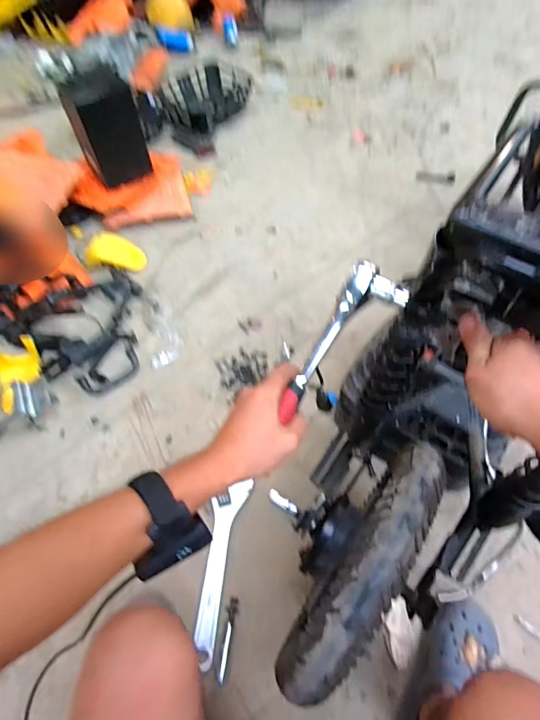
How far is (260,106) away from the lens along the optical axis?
1.590 metres

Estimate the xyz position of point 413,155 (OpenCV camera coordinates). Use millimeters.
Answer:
(500, -711, 1435)

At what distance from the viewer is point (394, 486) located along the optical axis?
48.9 cm

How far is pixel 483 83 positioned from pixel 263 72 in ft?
2.916

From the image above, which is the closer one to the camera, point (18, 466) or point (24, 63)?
point (18, 466)

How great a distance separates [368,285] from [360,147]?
125.0 cm

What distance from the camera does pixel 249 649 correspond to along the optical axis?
27.57 inches

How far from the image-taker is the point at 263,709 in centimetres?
65.9

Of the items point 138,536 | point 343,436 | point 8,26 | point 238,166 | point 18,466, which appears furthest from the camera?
point 8,26

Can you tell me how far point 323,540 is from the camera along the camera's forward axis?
57.8 cm

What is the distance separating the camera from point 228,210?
129.2cm

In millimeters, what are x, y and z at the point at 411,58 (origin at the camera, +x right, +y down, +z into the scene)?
(607, -1297, 1775)

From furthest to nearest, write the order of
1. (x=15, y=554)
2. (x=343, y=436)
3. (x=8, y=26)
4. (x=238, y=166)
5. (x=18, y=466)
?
(x=8, y=26) → (x=238, y=166) → (x=18, y=466) → (x=343, y=436) → (x=15, y=554)

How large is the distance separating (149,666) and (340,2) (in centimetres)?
270.9

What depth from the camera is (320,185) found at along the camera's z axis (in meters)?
1.345

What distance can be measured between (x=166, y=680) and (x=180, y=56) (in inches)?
85.44

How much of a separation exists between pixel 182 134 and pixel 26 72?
36.00 inches

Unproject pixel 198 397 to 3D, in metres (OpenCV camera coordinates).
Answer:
(-0.166, 0.088, 0.959)

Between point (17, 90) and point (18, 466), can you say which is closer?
point (18, 466)

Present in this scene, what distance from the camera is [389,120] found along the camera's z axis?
5.032 ft

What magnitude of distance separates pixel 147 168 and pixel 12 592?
1.261 meters

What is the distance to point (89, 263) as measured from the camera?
3.763 ft

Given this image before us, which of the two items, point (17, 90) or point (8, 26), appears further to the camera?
point (8, 26)
